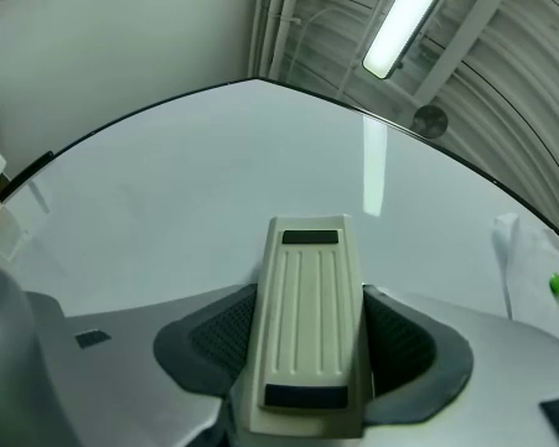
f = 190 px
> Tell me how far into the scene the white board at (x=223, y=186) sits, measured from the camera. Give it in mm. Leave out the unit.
186
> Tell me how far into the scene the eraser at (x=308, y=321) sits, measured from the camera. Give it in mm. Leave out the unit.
84
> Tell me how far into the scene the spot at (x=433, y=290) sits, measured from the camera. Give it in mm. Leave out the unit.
117
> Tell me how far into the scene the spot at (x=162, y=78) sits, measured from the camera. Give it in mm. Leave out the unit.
1243
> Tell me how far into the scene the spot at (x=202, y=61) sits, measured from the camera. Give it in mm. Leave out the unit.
1321
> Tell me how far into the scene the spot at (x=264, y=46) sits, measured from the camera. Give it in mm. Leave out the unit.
1267
